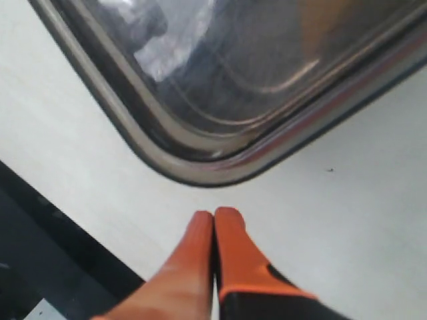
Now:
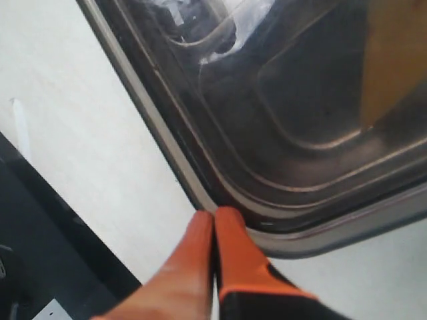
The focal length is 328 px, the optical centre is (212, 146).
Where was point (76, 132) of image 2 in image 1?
[40, 117]
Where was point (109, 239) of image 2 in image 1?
[84, 222]
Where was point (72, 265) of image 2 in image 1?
[55, 259]
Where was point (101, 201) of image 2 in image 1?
[72, 184]
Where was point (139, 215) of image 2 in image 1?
[111, 192]
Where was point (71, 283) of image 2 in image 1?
[56, 278]
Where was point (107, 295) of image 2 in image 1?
[94, 286]
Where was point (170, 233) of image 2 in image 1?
[142, 205]
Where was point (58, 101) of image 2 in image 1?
[19, 88]
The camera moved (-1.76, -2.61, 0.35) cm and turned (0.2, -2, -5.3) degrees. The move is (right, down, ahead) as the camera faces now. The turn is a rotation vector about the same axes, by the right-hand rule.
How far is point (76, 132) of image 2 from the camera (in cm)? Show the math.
In image 1: (40, 117)
Lens distortion: small
Without the rotation = (40, 117) rotated by (-0.2, 2, 5.3) degrees = (58, 104)
Shift in y = 104 - 132 = -28 px
Pixels from centre = 104 - 146 = -42 px
Depth = (focal length × move down - pixels from centre × move ahead) / shift = (328 × (-2.61) - (-42) × 0.35) / (-28) = (-856.08 - (-14.7)) / (-28) = -841.38 / (-28) = 30.0 cm
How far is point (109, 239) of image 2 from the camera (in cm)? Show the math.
In image 1: (84, 222)
Lens distortion: small
Without the rotation = (84, 222) rotated by (-0.2, 2, 5.3) degrees = (91, 211)
Shift in y = 211 - 239 = -28 px
Pixels from centre = 211 - 146 = 65 px
Depth = (focal length × move down - pixels from centre × move ahead) / shift = (328 × (-2.61) - 65 × 0.35) / (-28) = (-856.08 - 22.75) / (-28) = -878.83 / (-28) = 31.4 cm
